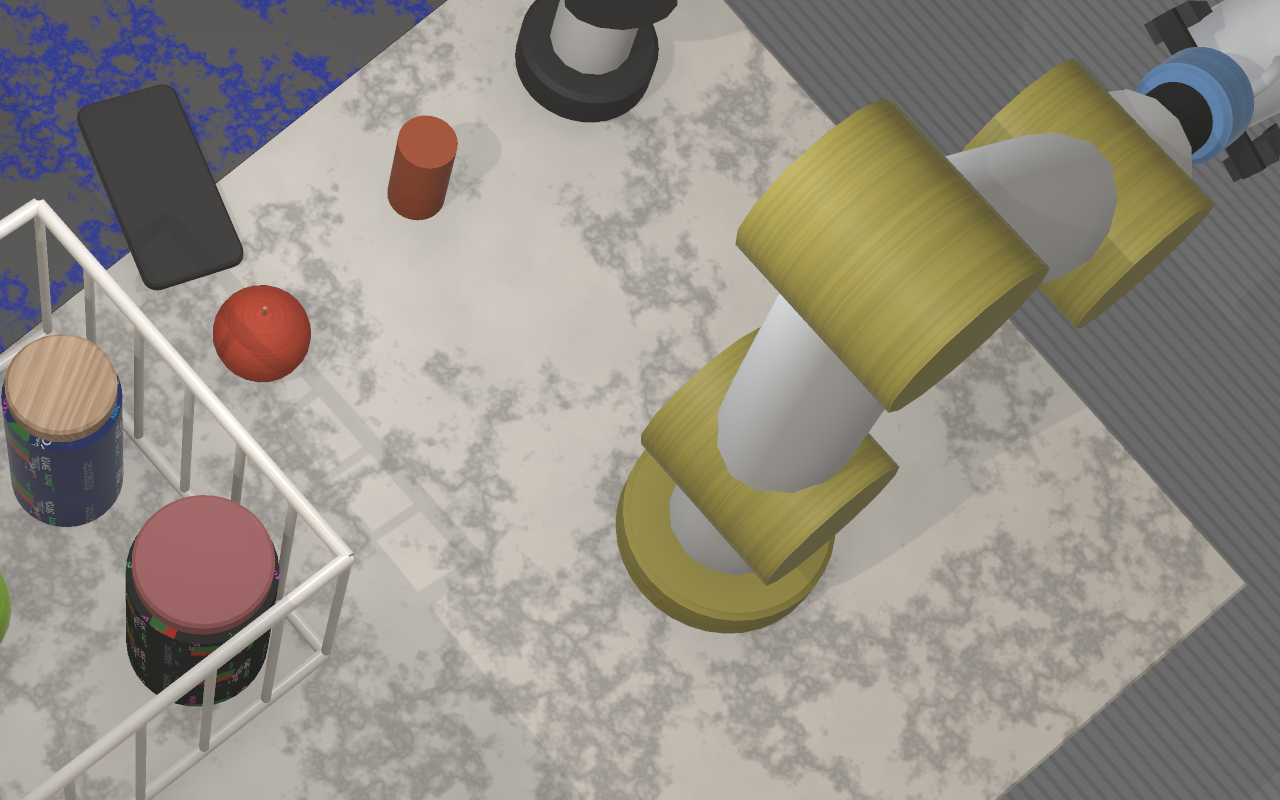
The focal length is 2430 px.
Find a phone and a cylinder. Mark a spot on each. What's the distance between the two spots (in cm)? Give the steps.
Phone: pixel (160, 187), depth: about 162.8 cm
Cylinder: pixel (422, 167), depth: about 159.7 cm
Offset in the image plane: about 17.8 cm
Depth offset = 162.8 - 159.7 = 3.1 cm
Distance = sqrt(offset in the image plane^2 + depth offset^2) = sqrt(17.8^2 + 3.1^2) = 18.1 cm
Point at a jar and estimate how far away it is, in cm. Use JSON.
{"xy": [64, 430], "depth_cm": 139.6}
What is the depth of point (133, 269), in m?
1.611
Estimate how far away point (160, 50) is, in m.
1.678
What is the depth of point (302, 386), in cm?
160.1
